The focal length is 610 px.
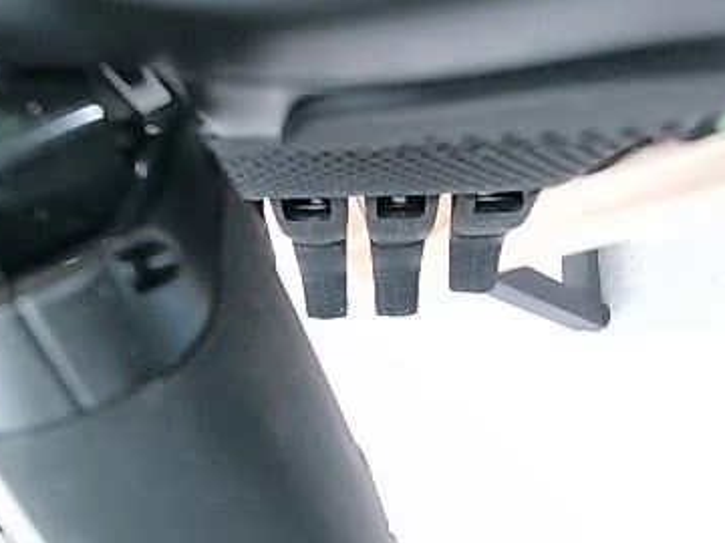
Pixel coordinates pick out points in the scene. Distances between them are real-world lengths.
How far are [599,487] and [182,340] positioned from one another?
624 mm

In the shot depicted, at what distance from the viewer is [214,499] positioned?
68mm

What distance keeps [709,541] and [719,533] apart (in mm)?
11

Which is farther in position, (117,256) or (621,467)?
(621,467)

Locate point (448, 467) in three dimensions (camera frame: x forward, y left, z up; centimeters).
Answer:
(70.1, -10.2, -23.3)

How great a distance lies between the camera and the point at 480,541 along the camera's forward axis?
2.138 feet

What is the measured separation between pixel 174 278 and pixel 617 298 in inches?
24.87

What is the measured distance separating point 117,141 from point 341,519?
55 millimetres

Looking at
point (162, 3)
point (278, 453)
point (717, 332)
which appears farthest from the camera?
point (717, 332)

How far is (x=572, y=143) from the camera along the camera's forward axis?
0.07 meters

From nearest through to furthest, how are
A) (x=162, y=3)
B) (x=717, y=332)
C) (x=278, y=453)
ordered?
1. (x=162, y=3)
2. (x=278, y=453)
3. (x=717, y=332)

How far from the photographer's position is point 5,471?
65 mm

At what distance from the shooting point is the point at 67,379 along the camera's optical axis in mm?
58

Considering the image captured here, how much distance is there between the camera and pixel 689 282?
59.3 cm

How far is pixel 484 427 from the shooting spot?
2.247ft

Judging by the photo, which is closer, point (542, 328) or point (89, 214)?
point (89, 214)

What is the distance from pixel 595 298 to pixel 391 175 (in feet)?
2.02

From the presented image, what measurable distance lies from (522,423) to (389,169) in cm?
63.1

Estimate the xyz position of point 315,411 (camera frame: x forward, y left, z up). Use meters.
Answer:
(0.078, 0.006, -0.018)

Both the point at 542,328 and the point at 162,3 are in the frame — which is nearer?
the point at 162,3

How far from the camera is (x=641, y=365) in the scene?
0.60m

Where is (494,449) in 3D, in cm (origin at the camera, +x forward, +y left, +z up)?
(67.1, -14.8, -20.1)

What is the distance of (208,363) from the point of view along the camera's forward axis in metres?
0.06
